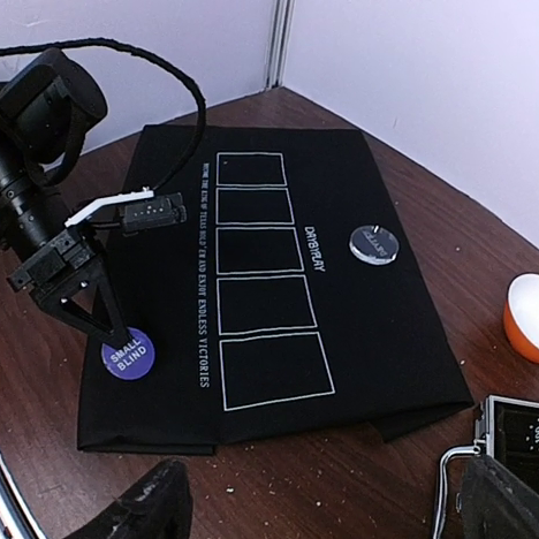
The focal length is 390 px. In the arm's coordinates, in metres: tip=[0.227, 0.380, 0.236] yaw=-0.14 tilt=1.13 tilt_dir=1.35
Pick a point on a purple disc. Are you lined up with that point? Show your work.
Purple disc: at (127, 352)
Going straight down, the gripper lands at: (276, 532)
Offset right in the picture: about -0.138 m
Offset up in the picture: about 0.131 m
Picture right, in the arm's axes = (cos(yaw), sin(yaw)) = (cos(-0.14), sin(-0.14)) = (0.990, -0.140)
Picture up, in the arm's axes = (-sin(yaw), cos(yaw)) = (0.140, 0.990)
Move = offset right * picture right + offset up * picture up = -0.138 * (0.990, -0.140) + 0.131 * (0.140, 0.990) = (-0.118, 0.149) m
Target = tip + move = (0.227, 0.380) + (-0.118, 0.149) = (0.109, 0.529) m
Distance to move = sqrt((-0.118)^2 + 0.149^2) = 0.190 m
Lined up (within 0.02 m)? 0.190 >= 0.02, so no
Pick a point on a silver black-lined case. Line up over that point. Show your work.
Silver black-lined case: at (531, 470)
Going straight down, the gripper lands at: (276, 532)
Offset right in the picture: about 0.246 m
Offset up in the picture: about 0.041 m
Picture right, in the arm's axes = (cos(yaw), sin(yaw)) = (cos(-0.14), sin(-0.14)) = (0.990, -0.140)
Picture up, in the arm's axes = (-sin(yaw), cos(yaw)) = (0.140, 0.990)
Move = offset right * picture right + offset up * picture up = 0.246 * (0.990, -0.140) + 0.041 * (0.140, 0.990) = (0.249, 0.006) m
Target = tip + move = (0.227, 0.380) + (0.249, 0.006) = (0.476, 0.386) m
Distance to move = sqrt(0.249^2 + 0.006^2) = 0.249 m
Lined up before moving (within 0.02 m)? 0.249 >= 0.02, so no
